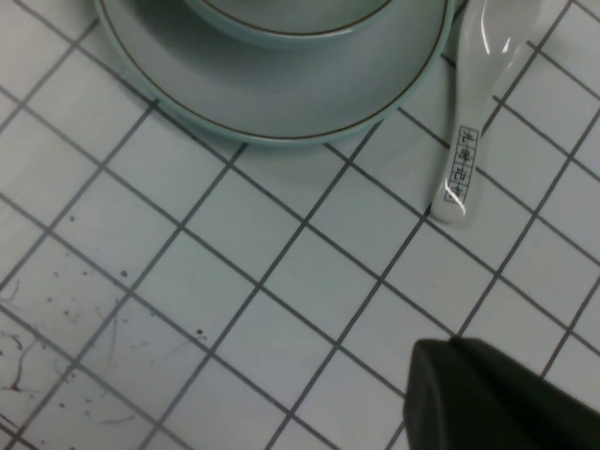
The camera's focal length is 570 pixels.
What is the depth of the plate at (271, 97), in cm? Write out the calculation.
Physical size ≈ 14.0 cm
Edge pixels: (136, 72), (427, 72)
Size in pixels = 427 - 136 = 291 px
Depth = focal length * physical size / size in pixels = 570 * 14.0 / 291 = 27.4 cm
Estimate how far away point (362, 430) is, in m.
0.27
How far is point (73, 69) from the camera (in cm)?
27.8
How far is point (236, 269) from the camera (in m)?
0.28
